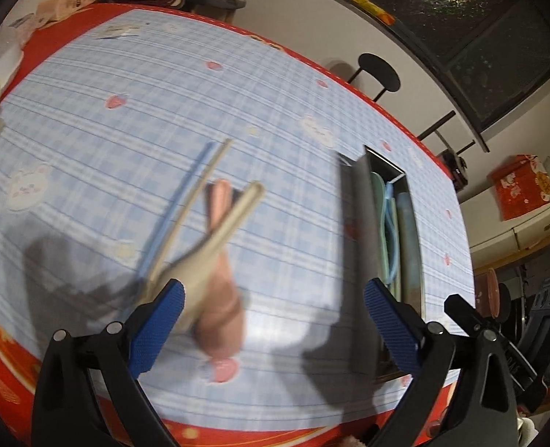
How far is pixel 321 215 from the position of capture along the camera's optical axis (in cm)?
24.8

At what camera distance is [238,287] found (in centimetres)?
17.9

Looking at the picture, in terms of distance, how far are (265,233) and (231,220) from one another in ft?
0.130

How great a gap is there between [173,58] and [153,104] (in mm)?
118

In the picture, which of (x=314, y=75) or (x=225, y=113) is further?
(x=314, y=75)

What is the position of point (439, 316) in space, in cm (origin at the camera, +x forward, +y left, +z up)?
(29.4, -29.0, -16.5)

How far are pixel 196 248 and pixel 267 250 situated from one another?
0.063m

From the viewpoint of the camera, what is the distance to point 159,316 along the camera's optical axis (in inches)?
3.12

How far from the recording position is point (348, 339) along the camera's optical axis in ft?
0.670

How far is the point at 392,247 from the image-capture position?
258 millimetres

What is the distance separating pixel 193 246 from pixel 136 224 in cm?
5.2

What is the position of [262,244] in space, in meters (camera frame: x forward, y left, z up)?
(0.203, 0.011, -0.019)

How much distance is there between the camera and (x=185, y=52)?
25.8 cm

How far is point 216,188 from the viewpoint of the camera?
18.8 centimetres

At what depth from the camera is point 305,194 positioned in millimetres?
249

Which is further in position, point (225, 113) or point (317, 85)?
point (317, 85)

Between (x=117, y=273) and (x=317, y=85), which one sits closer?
(x=117, y=273)

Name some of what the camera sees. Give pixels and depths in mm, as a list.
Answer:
- beige chopstick [186, 207]: 183 mm
- pink spoon [220, 277]: 163 mm
- desk [129, 106]: 188 mm
- beige spoon [217, 241]: 172 mm
